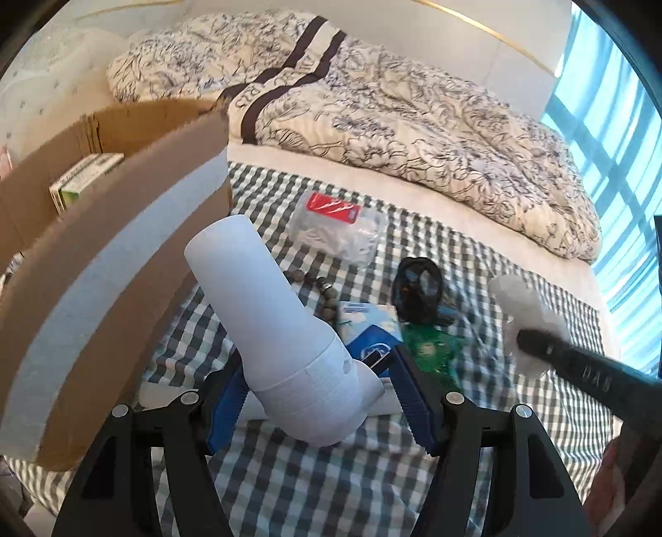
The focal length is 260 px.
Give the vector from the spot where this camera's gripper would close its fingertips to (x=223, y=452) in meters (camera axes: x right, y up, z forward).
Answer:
(-0.070, -0.087, 0.014)

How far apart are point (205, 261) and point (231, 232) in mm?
14

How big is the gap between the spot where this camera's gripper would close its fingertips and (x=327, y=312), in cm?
9.4

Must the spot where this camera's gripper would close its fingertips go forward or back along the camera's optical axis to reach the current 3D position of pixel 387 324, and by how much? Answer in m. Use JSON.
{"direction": "forward", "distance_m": 0.076}

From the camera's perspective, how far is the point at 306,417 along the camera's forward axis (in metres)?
0.082

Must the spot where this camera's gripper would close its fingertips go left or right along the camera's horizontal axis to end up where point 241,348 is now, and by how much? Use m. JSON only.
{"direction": "left", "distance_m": 0.029}

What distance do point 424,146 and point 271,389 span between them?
460 mm

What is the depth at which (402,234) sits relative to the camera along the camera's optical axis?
316 millimetres

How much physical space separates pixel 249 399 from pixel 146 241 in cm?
12.5

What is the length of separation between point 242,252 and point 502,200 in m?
0.492

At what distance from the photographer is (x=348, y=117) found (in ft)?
1.368

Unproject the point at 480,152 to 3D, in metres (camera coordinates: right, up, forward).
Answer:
(0.353, 0.290, 0.430)

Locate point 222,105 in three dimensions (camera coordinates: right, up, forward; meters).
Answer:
(-0.077, 0.140, 0.153)

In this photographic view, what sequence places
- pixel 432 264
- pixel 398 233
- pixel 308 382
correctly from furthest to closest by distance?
pixel 398 233 → pixel 432 264 → pixel 308 382

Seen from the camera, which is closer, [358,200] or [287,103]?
[358,200]

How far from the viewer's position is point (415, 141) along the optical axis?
0.384m

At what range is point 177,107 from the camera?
0.158m

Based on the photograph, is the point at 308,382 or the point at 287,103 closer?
the point at 308,382

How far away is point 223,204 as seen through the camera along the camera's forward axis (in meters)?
0.214

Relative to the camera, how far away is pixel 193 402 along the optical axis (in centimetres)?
7.1

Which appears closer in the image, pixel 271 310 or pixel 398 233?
pixel 271 310

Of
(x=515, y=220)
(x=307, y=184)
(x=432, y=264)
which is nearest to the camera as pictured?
(x=432, y=264)

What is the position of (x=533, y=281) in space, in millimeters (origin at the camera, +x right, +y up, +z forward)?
(339, 3, 304)

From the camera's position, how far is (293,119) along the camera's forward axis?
39.8 cm

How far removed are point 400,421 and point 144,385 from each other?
20.3 centimetres

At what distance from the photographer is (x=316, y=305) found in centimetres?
23.2
